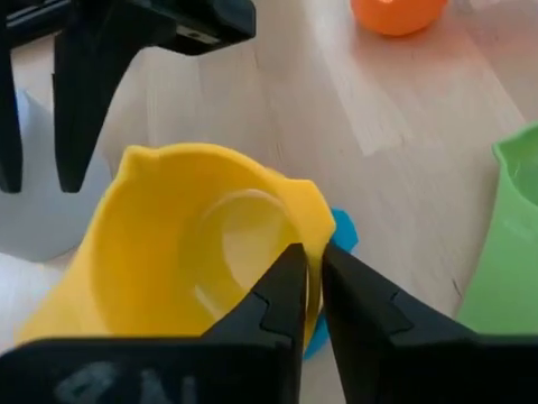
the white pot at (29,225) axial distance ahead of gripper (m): 0.10
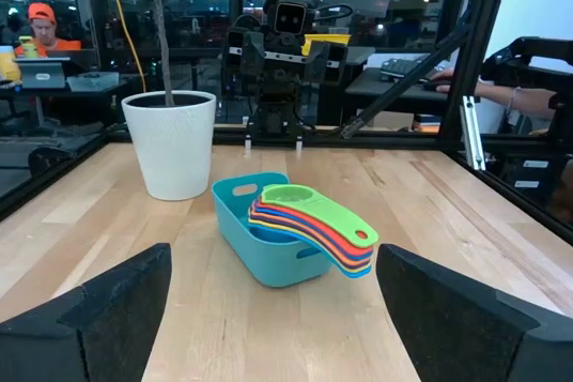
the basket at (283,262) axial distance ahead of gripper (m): 0.19
